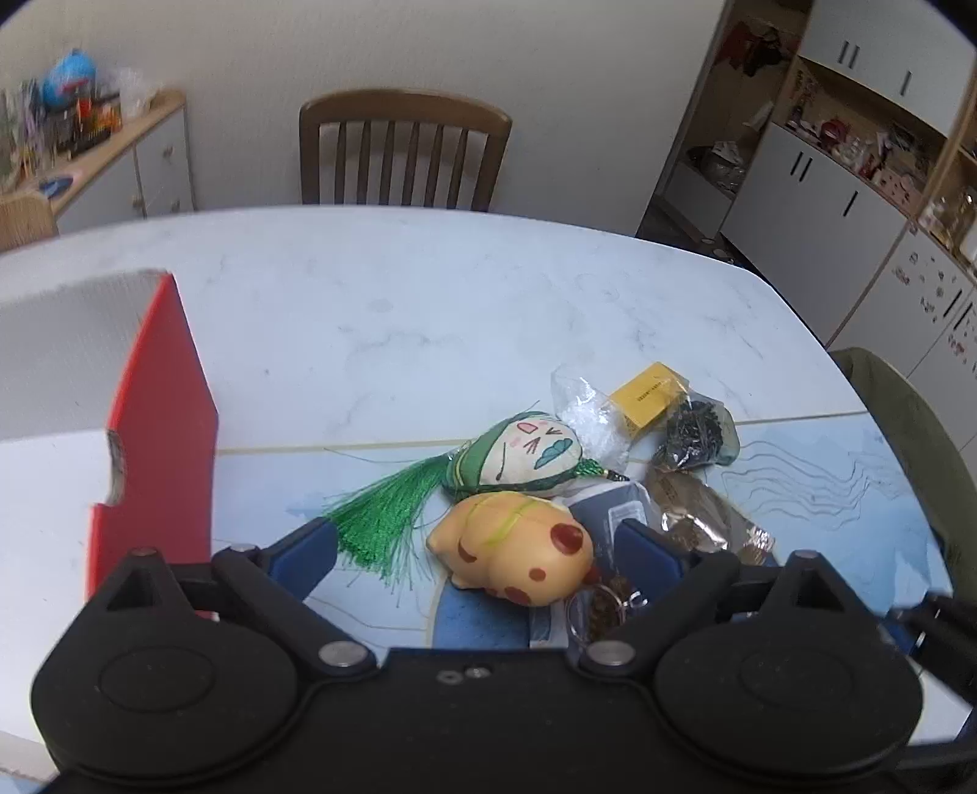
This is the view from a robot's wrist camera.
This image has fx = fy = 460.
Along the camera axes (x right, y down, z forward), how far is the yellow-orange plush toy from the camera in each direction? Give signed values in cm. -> 1.6, 5.0, 16.9
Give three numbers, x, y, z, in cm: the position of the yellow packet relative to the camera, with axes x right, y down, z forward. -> 11.0, -1.4, 28.5
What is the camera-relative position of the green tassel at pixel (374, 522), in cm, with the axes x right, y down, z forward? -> -5.3, 5.4, 22.3
